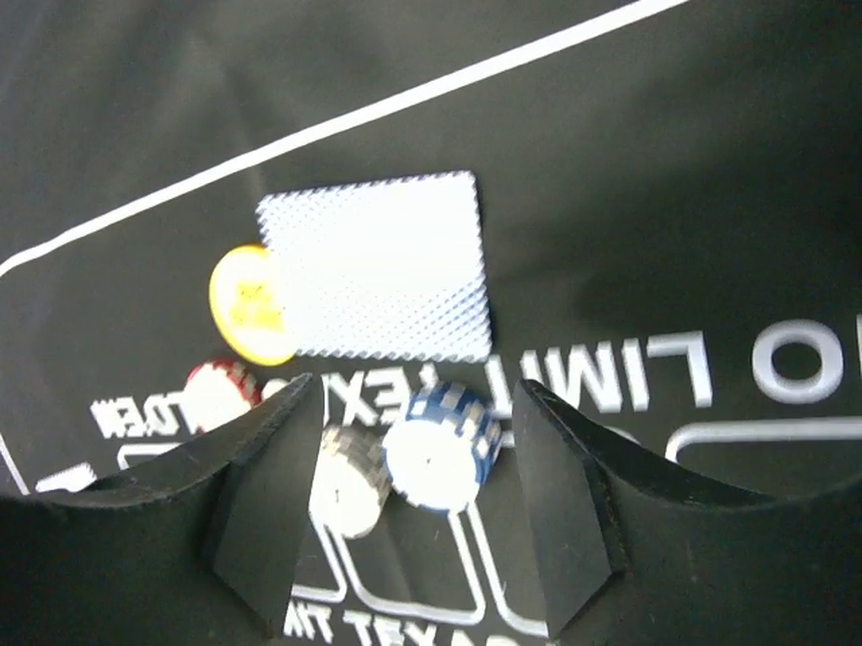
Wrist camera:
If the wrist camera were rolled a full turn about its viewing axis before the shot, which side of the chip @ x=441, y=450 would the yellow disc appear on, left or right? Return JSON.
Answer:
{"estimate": "left"}
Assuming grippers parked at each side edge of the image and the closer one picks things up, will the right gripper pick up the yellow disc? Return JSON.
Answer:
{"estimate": "no"}
